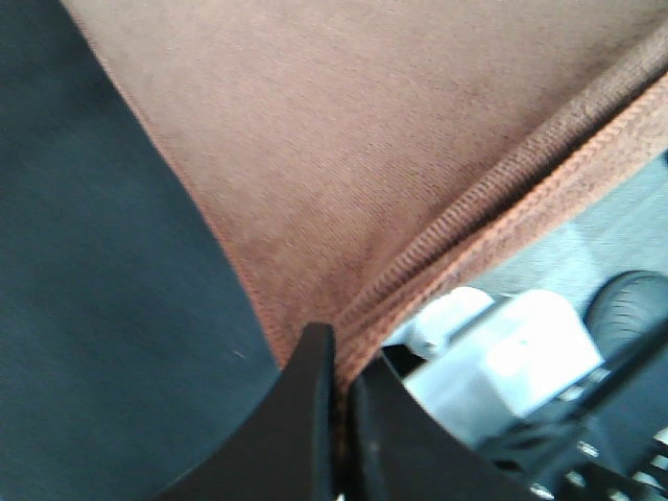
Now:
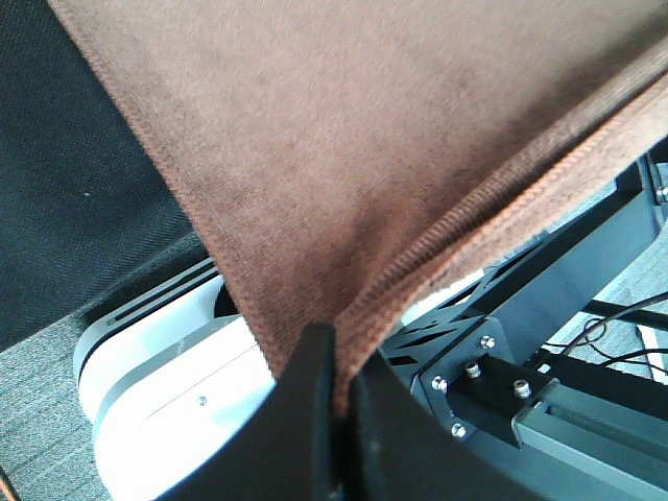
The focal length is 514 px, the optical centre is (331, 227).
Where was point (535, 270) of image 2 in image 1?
[641, 369]
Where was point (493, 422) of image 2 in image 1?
out of view
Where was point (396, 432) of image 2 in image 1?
on the gripper
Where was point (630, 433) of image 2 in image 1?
out of view
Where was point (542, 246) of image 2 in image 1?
[647, 342]
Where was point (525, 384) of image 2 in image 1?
[623, 497]
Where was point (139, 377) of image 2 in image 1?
hidden
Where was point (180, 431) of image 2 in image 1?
out of view
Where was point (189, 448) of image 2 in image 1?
out of view
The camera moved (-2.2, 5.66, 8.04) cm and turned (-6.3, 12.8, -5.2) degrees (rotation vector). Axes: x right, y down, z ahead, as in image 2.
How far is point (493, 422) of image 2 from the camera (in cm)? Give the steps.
In image 1: out of view, so can't triangulate
Depth by eye ~ 31.9 cm
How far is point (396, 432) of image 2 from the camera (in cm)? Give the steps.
In image 1: it moves with the camera, so can't triangulate
Depth by eye ~ 7.5 cm
